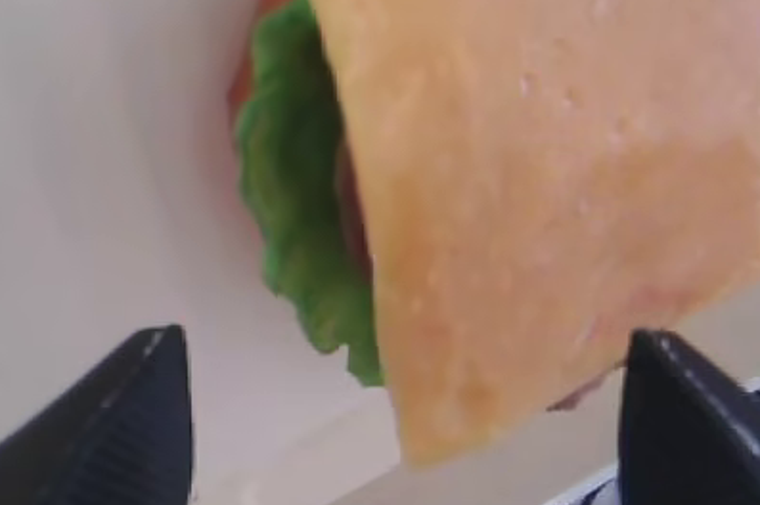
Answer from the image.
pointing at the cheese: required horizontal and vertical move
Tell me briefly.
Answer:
2.2 cm right and 2.7 cm up.
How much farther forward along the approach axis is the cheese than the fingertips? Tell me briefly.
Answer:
2.9 cm more.
